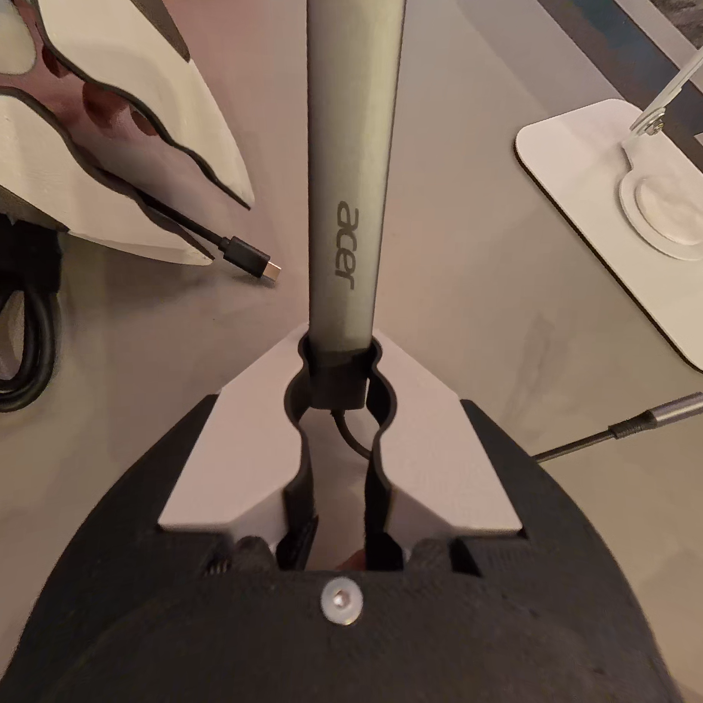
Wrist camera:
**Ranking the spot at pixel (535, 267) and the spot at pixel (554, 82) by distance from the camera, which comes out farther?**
spot at pixel (554, 82)

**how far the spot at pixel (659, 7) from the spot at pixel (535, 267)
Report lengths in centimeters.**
329.1

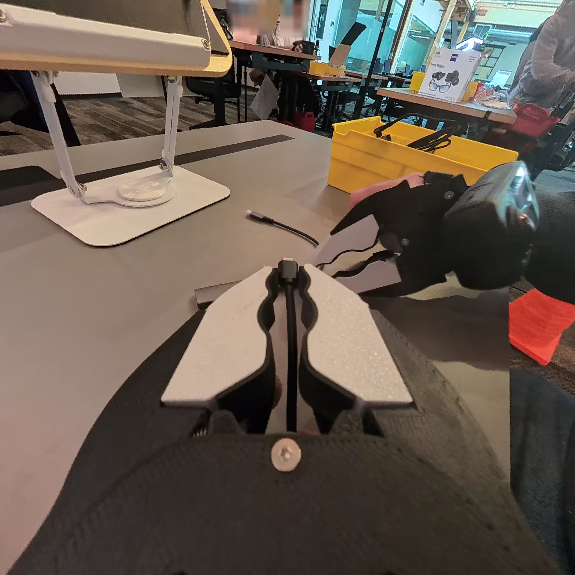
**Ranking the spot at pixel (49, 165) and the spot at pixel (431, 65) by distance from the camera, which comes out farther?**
spot at pixel (431, 65)

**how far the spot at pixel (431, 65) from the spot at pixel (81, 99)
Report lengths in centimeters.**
443.5

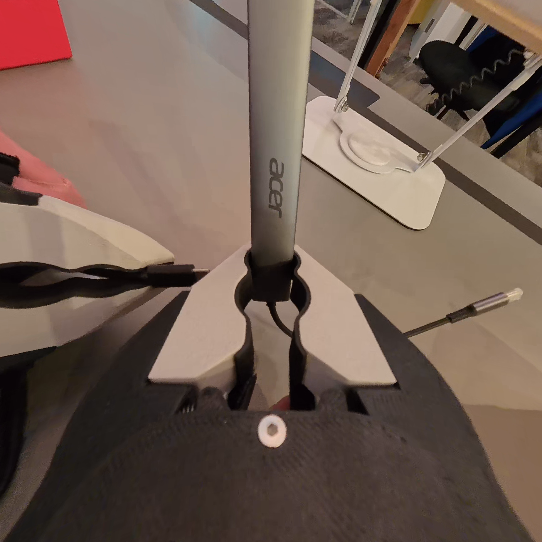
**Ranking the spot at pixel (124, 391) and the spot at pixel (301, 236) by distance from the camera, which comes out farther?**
spot at pixel (301, 236)

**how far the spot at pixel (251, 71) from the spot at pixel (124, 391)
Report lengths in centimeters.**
10.5

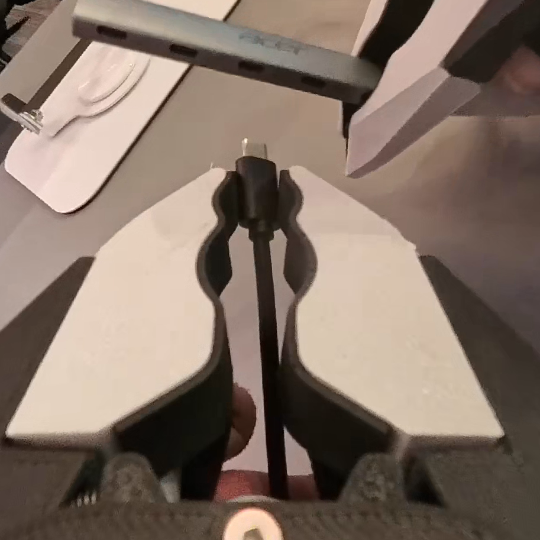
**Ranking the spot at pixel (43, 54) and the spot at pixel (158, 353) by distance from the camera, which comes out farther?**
spot at pixel (43, 54)

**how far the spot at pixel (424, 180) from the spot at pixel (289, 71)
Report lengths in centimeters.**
8.4

